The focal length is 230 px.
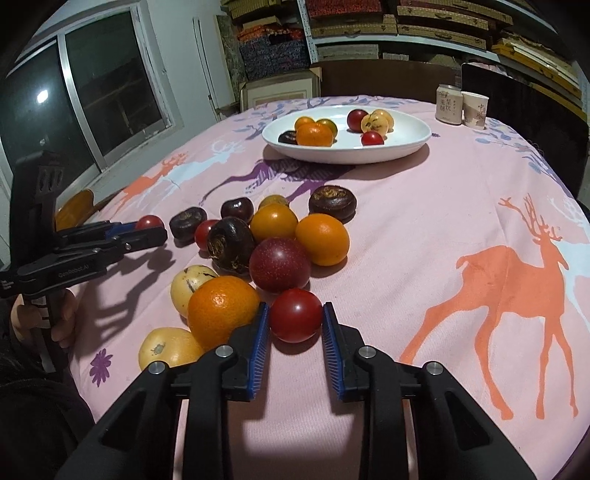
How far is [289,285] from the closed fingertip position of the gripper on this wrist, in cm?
1.8

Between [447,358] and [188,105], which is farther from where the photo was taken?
[188,105]

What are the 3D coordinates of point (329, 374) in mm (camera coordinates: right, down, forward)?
(18, 65, 108)

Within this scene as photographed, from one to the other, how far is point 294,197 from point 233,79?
1.74m

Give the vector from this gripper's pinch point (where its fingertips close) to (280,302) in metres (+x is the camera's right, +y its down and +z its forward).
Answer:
(-0.010, -0.010, -0.012)

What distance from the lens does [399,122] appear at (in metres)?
0.32

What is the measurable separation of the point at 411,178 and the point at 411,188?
2.3cm

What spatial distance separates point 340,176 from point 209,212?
155mm

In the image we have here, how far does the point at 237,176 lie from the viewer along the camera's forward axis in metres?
0.29

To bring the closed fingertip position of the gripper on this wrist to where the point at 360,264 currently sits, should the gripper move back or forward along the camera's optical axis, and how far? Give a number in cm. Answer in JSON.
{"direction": "forward", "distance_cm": 2.8}

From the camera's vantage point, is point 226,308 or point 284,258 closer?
point 226,308

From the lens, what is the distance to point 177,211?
0.26m

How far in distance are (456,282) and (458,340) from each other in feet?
0.14

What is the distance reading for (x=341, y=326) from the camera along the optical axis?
0.10 meters

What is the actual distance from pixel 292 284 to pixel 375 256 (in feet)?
0.22

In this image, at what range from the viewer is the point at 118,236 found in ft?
0.47

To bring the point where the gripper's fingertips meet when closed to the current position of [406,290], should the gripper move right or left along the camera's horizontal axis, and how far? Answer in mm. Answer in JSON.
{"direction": "right", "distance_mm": 70}

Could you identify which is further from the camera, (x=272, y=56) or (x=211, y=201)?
(x=272, y=56)

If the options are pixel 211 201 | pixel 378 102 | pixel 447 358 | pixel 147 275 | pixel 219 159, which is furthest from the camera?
pixel 378 102

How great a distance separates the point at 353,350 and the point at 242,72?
2.00m

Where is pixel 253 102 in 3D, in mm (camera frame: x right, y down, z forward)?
(-310, -1083, 1368)

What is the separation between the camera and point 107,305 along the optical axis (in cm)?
16.9

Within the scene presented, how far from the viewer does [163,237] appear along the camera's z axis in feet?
0.57

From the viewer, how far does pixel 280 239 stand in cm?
14.1

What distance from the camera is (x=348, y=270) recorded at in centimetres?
15.7

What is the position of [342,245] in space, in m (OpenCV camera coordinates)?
(0.030, -0.004, 0.148)

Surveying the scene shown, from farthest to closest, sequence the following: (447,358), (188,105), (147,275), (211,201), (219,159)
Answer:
(188,105), (219,159), (211,201), (147,275), (447,358)
